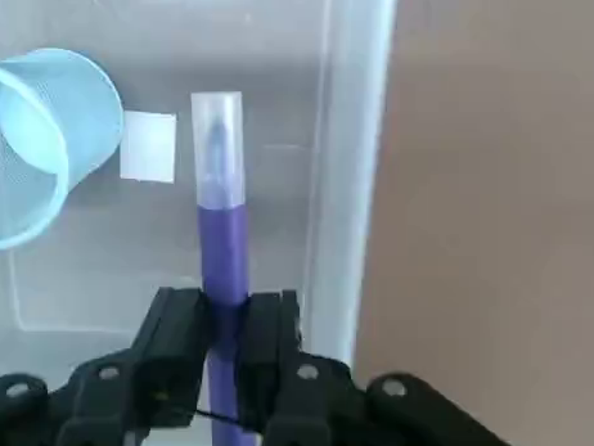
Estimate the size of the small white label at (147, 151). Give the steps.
Actual span ≈ 4.5 cm
Opposite edges: (146, 180), (150, 114)
Span in pixels = sqrt((150 - 146)^2 + (180 - 114)^2) = 66 px
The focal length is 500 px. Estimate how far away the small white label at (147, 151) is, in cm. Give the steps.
Distance = focal length * actual span / span in pixels = 500 * 4.5 / 66 = 34.1 cm
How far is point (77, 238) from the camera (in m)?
0.342
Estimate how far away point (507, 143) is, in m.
0.316
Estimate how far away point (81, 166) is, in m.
0.251
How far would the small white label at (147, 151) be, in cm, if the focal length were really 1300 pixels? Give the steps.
Distance = focal length * actual span / span in pixels = 1300 * 4.5 / 66 = 88.6 cm
